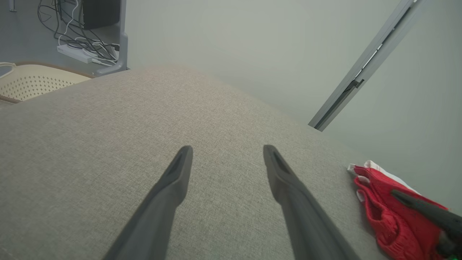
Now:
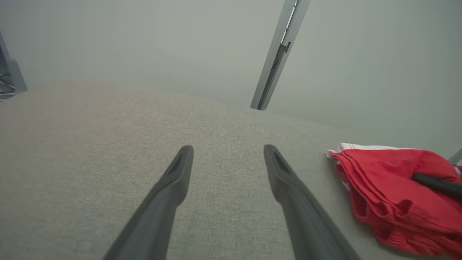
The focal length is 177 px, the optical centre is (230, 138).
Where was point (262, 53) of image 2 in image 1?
[333, 83]
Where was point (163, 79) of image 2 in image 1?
[237, 83]
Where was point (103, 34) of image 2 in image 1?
[203, 35]
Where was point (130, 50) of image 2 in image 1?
[219, 53]
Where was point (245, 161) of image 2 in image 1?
[314, 165]
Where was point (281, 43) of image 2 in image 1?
[354, 79]
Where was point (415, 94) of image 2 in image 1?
out of view
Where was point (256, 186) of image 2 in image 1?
[322, 184]
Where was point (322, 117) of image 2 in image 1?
[373, 158]
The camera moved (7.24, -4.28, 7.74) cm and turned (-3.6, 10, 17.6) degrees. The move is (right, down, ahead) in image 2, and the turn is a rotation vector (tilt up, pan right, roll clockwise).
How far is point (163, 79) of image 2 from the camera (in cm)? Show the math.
Same point in image 1: (237, 83)
Lens distortion: small
Corrected for the turn = (237, 83) rotated by (3.6, -10, -17.6) degrees = (187, 75)
Parallax in x = 187 - 163 = 24 px
Pixels from centre = 187 - 230 = -43 px
Depth = (focal length · move right - pixels from centre · move ahead) / parallax = (177 · 7.24 - (-43) · 7.74) / 24 = (1281.48 - (-332.82)) / 24 = 1614.3 / 24 = 67.3 cm
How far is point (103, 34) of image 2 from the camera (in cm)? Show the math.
Same point in image 1: (203, 35)
Lens distortion: too large to triangulate
Depth by eye ≈ 58.6 cm
